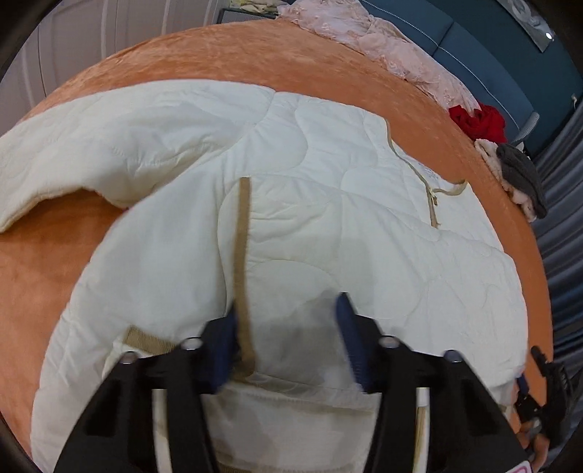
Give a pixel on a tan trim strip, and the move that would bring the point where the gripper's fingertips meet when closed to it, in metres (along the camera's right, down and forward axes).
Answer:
(242, 255), offset (-0.026, -0.029, -0.012)

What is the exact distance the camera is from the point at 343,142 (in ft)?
0.67

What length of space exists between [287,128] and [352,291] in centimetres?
14.5

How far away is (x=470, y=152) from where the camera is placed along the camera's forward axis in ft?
1.89

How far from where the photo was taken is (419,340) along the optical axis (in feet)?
0.44

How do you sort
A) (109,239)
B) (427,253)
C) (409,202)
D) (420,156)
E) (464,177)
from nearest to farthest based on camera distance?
(109,239) < (427,253) < (409,202) < (420,156) < (464,177)

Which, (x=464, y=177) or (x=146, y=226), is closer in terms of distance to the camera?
(x=146, y=226)

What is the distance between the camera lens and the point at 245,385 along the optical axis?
0.09m

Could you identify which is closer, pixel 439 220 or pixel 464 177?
pixel 439 220

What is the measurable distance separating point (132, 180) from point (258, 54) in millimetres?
414

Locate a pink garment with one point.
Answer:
(382,48)

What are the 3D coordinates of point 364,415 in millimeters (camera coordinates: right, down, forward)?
(42, 101, 99)

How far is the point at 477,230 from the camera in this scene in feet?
0.79

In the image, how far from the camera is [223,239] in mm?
119

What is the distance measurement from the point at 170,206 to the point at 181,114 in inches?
2.97

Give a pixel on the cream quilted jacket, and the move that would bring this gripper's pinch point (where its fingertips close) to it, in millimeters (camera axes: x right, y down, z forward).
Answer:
(327, 225), offset (23, -47, 14)

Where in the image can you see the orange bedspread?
[65,255]

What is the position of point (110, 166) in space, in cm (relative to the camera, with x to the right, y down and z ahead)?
(-9.9, -4.2, 8.7)

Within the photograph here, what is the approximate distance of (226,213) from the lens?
124mm

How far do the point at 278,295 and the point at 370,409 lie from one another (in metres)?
0.09

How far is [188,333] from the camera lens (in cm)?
9.4
